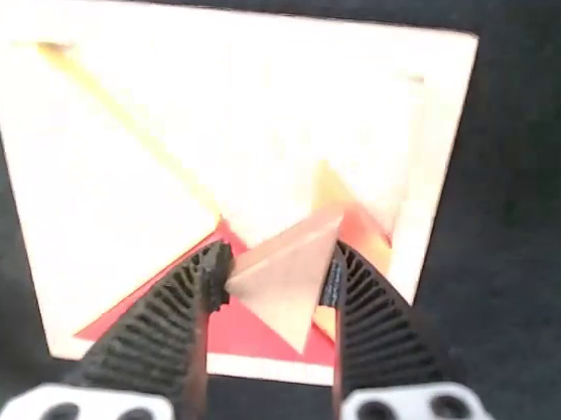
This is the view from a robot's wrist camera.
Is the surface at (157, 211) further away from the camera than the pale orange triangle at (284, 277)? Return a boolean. True
